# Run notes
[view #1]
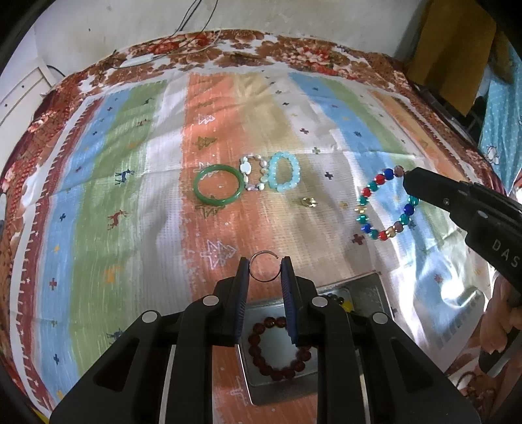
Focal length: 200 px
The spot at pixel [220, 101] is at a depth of 15.6 inches.
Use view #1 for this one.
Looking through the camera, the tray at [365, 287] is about 7.1 inches away.
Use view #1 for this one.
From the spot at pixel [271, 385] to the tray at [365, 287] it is 5.7 inches.
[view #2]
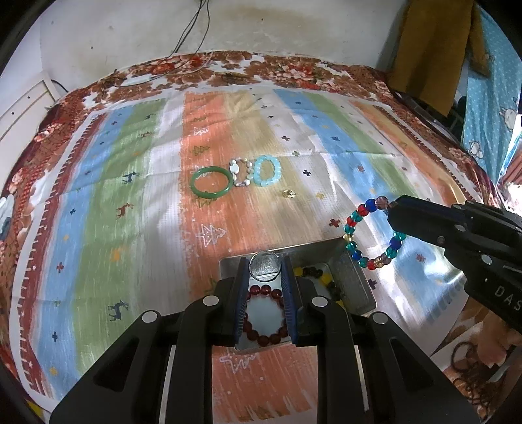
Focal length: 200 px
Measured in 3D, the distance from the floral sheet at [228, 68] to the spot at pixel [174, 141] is 22.5 inches.
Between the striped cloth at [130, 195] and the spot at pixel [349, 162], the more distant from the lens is the spot at pixel [349, 162].
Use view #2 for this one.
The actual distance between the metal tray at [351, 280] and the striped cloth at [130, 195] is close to 13.9 inches.
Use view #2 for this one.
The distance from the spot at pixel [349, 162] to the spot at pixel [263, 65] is 27.0 inches.
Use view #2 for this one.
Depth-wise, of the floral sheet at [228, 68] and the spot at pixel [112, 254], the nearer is the spot at pixel [112, 254].
